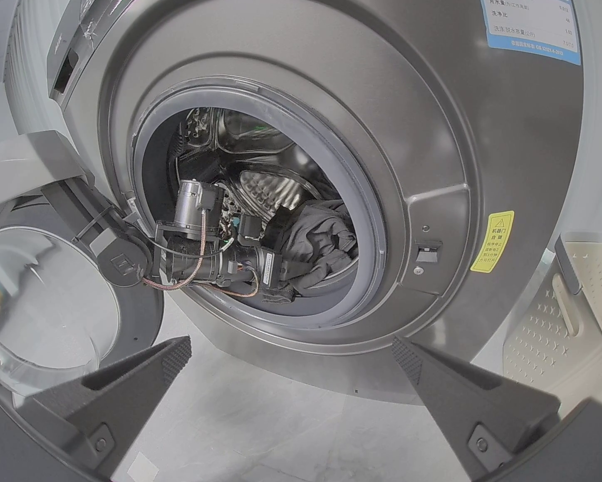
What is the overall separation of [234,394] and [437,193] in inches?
25.60

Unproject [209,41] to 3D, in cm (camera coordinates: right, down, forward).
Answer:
(-6.1, -13.9, 10.7)

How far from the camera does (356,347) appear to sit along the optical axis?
285 mm

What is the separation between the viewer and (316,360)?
14.31 inches

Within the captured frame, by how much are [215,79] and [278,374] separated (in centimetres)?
63.7

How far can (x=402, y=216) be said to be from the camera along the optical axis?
149mm

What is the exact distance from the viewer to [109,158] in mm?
224

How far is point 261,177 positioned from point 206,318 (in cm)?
36.0

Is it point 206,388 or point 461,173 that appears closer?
point 461,173

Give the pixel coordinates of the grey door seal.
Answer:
(368, 243)

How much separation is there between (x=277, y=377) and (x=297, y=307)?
34.6 centimetres

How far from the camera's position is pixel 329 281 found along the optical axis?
32.2 centimetres

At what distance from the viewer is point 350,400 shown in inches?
17.65

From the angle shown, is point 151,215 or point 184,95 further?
point 151,215

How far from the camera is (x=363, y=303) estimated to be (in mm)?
217

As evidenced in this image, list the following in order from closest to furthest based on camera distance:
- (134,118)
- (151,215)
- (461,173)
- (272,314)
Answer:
(461,173) → (134,118) → (151,215) → (272,314)

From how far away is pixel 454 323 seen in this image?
0.19 metres

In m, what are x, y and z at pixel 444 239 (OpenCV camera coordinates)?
(0.107, 0.000, 0.144)
